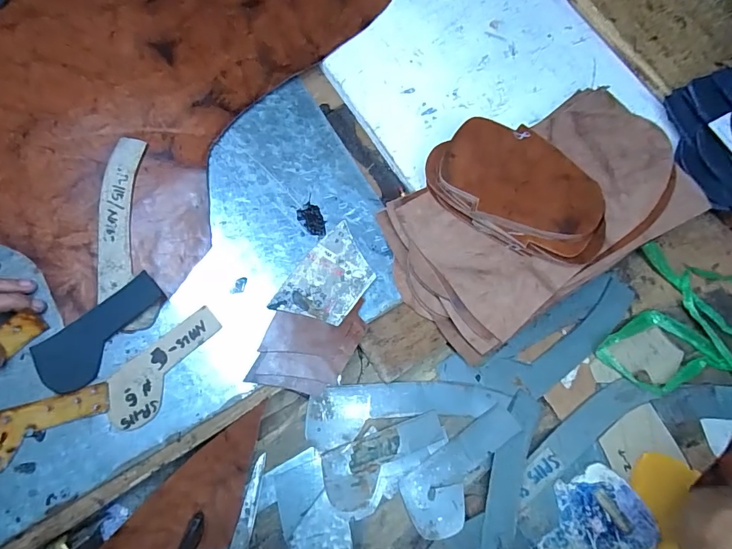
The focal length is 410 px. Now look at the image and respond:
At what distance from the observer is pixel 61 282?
39.8 cm

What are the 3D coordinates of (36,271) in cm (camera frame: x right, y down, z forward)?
(-33.1, -0.4, 39.9)

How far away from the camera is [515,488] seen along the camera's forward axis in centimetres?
41.8

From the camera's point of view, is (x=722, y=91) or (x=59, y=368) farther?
(x=722, y=91)

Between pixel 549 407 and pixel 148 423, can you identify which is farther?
pixel 549 407

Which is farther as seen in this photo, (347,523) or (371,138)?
(371,138)

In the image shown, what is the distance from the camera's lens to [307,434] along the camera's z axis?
1.365 feet

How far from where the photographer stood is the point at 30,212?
0.409m

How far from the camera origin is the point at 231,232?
440 millimetres

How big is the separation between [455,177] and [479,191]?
0.027m

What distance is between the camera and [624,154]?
43.7cm

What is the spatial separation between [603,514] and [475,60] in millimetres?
511

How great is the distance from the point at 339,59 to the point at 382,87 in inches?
2.48

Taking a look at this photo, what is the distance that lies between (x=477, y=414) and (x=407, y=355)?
9.7 centimetres

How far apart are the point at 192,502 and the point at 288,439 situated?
10.0 centimetres

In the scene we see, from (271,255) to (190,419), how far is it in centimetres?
17.7

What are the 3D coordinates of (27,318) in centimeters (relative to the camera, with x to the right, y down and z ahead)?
(-32.0, 4.1, 37.6)

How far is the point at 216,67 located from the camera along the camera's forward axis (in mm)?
481

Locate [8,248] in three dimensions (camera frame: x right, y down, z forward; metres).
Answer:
(-0.360, -0.026, 0.398)

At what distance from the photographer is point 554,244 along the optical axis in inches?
15.34

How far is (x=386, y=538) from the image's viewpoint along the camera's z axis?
0.405 m
